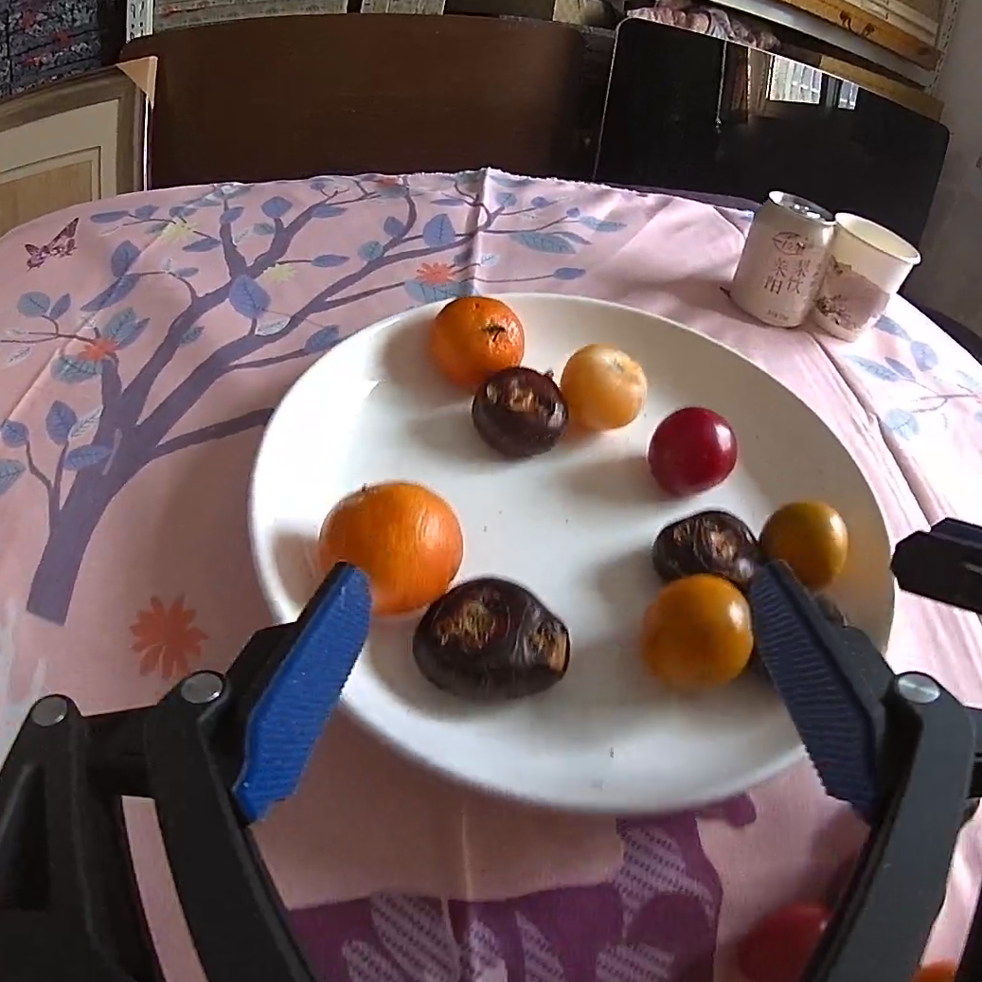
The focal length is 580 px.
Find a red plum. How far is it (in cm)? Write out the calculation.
Position in the image: (692, 452)
Edges: (650, 471), (732, 430)
Span in pixels = sqrt((732 - 650)^2 + (471 - 430)^2) = 92 px
True span: about 4.0 cm
Distance = focal length * true span / span in pixels = 580 * 4.0 / 92 = 25.2 cm
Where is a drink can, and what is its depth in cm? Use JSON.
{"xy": [782, 258], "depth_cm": 38.0}
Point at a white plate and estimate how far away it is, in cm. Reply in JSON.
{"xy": [567, 755], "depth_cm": 15.2}
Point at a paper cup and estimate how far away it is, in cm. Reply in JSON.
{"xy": [861, 272], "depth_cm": 37.8}
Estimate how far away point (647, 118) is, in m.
0.997
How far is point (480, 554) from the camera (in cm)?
21.3
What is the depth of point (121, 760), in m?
0.056
